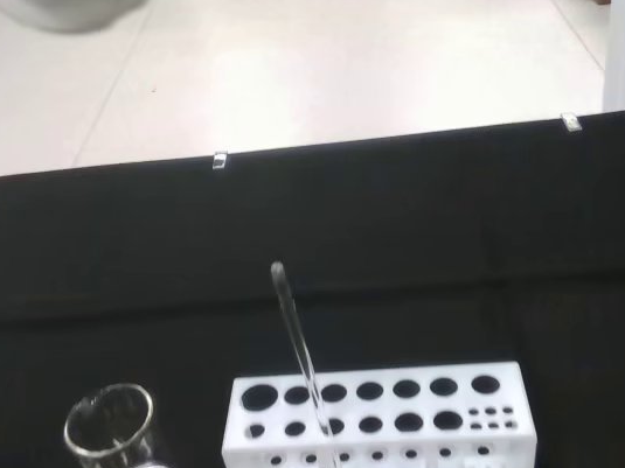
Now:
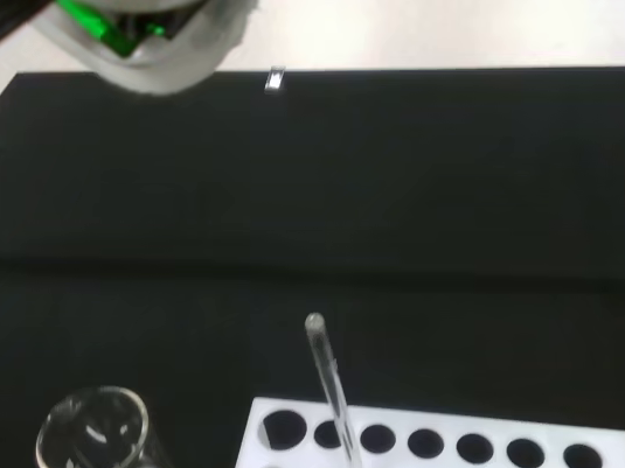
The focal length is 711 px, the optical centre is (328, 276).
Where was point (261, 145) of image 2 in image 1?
[214, 211]
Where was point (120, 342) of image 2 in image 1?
[113, 373]
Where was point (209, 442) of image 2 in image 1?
[199, 436]
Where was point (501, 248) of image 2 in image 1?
[419, 265]
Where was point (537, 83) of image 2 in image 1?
[435, 142]
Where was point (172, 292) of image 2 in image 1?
[152, 330]
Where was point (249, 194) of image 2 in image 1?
[208, 249]
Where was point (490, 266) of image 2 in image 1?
[411, 279]
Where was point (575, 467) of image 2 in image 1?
[480, 390]
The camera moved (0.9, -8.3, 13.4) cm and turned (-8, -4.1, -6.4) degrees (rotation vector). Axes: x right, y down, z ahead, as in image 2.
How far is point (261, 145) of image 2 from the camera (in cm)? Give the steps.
Same point in image 1: (214, 211)
Lens distortion: small
Corrected for the turn = (214, 211) rotated by (8, 4.1, 6.4) degrees = (277, 100)
Shift in y = 100 - 145 = -45 px
Pixels from centre = 100 - 276 = -176 px
Depth = (focal length · move down - pixels from centre · move ahead) / shift = (711 · (-8.3) - (-176) · 13.4) / (-45) = (-5901.3 - (-2358.4)) / (-45) = -3542.9 / (-45) = 78.7 cm
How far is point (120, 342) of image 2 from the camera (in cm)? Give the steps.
Same point in image 1: (113, 373)
Lens distortion: small
Corrected for the turn = (113, 373) rotated by (8, 4.1, 6.4) degrees = (165, 251)
Shift in y = 251 - 342 = -91 px
Pixels from centre = 251 - 276 = -25 px
Depth = (focal length · move down - pixels from centre · move ahead) / shift = (711 · (-8.3) - (-25) · 13.4) / (-91) = (-5901.3 - (-335)) / (-91) = -5566.3 / (-91) = 61.2 cm
